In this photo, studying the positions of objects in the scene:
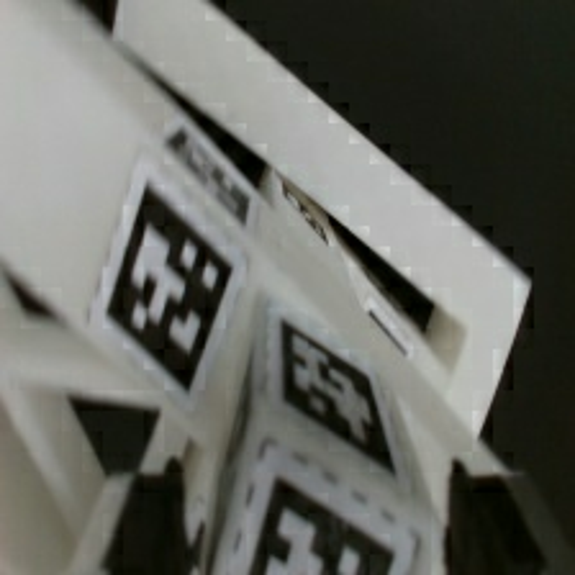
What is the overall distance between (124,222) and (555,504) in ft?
0.78

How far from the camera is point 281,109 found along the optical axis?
149 millimetres

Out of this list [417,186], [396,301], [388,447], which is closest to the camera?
[388,447]

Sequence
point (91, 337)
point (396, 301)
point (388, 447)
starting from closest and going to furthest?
1. point (388, 447)
2. point (91, 337)
3. point (396, 301)

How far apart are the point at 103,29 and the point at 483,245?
16.4 cm

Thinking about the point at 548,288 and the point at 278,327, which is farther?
the point at 548,288

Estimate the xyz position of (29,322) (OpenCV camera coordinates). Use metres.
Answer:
(-0.064, 0.005, 0.099)

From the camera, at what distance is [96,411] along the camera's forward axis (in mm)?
199

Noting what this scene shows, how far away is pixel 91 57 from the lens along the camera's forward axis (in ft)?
0.27

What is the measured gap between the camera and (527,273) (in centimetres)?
19.7

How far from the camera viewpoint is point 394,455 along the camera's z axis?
0.213ft

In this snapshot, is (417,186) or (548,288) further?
(548,288)

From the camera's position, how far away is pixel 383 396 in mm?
78

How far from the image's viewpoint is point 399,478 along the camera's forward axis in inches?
2.42

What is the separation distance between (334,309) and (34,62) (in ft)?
0.22

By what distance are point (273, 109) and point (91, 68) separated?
3.05 inches

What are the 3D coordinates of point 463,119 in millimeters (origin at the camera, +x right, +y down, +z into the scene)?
(77, -41, 182)

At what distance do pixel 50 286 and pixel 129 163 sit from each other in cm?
2.3

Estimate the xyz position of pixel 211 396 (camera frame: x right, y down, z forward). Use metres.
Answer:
(-0.018, 0.014, 0.091)

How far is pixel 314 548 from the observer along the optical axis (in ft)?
0.20

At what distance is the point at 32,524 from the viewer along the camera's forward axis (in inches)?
4.02

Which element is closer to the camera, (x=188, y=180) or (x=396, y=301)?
(x=188, y=180)

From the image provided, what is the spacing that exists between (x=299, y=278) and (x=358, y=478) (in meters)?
0.04
